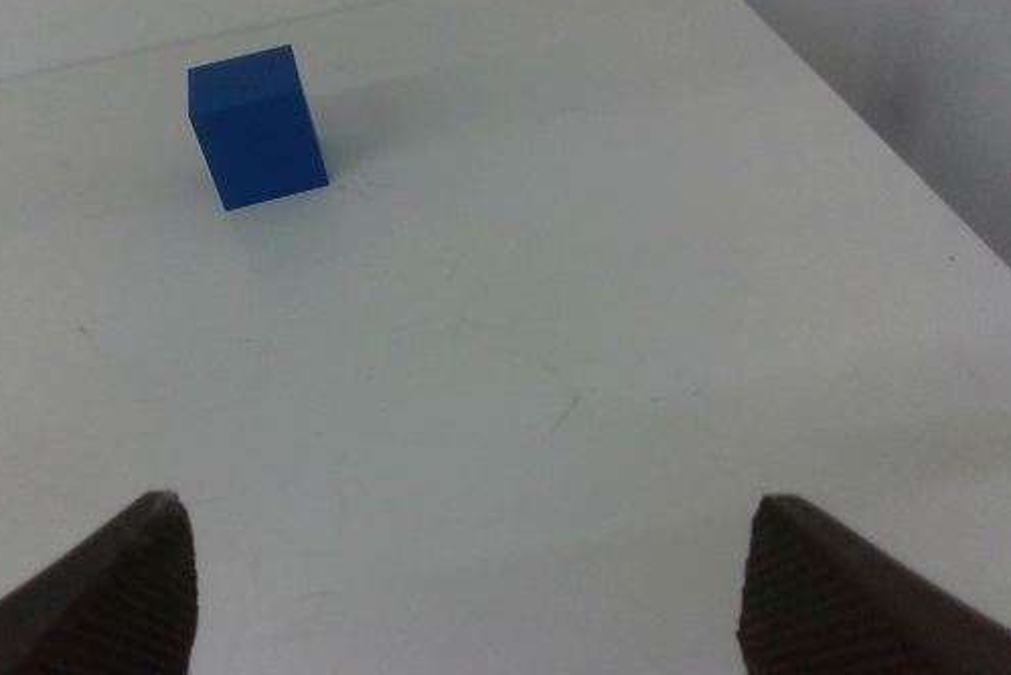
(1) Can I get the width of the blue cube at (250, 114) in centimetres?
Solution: 5.1 cm
